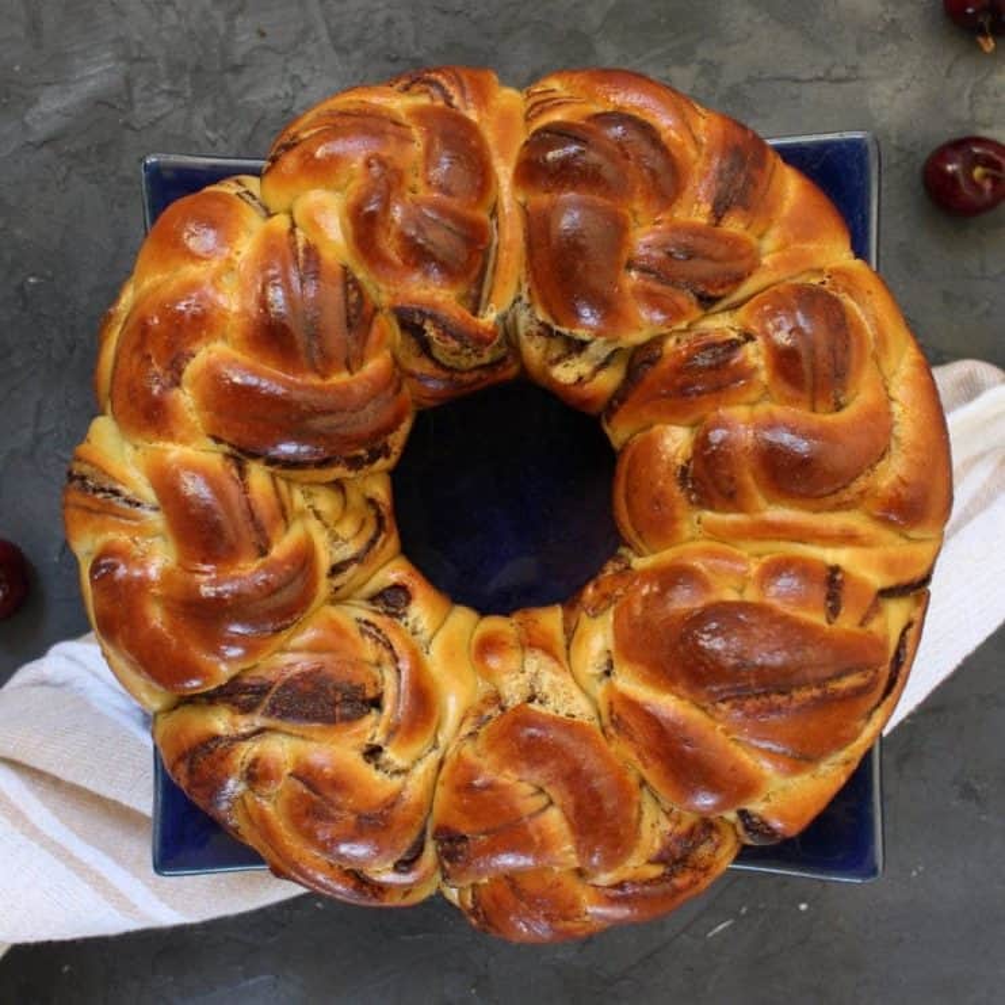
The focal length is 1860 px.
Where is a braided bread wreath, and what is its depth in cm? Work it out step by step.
Pixel: (702, 495)
Edges: (99, 359), (918, 630)
Span in pixels = √((918 - 99)² + (630 - 359)²) = 863 px
Physical span ≈ 25.3 cm
Distance from the camera = focal length × physical span / span in pixels = 1860 × 25.3 / 863 = 54.5 cm
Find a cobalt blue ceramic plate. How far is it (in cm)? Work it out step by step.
Pixel: (538, 523)
Edges: (262, 864), (787, 138)
Span in pixels = √((787 - 262)² + (864 - 138)²) = 896 px
Physical span ≈ 30.4 cm
Distance from the camera = focal length × physical span / span in pixels = 1860 × 30.4 / 896 = 63.1 cm
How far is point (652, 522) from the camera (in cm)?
55.3
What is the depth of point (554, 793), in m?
0.545
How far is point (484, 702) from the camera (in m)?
0.564
